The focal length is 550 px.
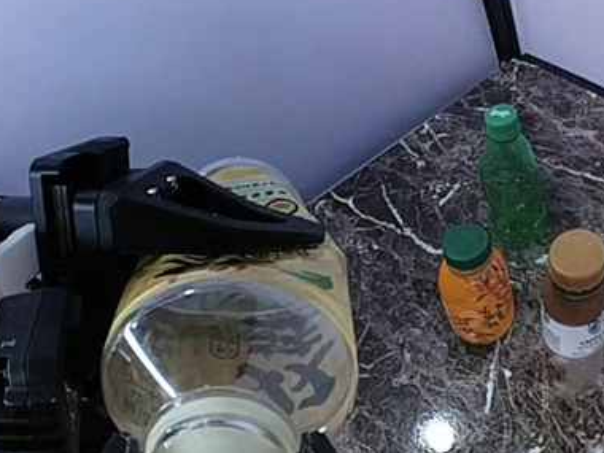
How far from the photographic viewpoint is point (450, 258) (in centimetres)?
42.7

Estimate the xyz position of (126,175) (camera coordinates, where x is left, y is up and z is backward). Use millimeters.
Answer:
(70, 20, -210)

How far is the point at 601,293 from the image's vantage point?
31.9 cm

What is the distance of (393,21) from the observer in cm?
68.6

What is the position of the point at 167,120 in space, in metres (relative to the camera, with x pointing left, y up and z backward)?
(0.157, 0.125, -0.617)

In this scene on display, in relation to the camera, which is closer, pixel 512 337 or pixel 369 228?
pixel 512 337

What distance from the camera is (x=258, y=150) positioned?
2.271ft

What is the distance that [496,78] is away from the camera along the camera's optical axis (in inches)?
28.82

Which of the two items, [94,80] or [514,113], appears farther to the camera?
[94,80]

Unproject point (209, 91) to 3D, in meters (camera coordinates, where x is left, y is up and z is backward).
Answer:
(0.108, 0.159, -0.623)

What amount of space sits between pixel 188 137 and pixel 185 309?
0.526 meters

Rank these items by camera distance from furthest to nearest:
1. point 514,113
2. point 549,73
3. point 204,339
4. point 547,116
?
point 549,73 → point 547,116 → point 514,113 → point 204,339

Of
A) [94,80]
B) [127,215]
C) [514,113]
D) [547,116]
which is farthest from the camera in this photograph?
[547,116]

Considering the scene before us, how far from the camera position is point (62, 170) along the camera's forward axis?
176mm

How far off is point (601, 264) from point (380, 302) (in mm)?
285

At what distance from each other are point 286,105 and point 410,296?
287 millimetres

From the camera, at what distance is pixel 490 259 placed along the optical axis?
43.1cm

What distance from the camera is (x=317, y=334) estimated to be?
0.484 feet

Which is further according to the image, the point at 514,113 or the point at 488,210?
the point at 488,210

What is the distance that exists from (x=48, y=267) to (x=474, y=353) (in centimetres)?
40.9

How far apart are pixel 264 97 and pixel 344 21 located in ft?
0.465

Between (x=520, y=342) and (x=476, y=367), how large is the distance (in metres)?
0.047

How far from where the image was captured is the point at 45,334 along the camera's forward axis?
125 millimetres
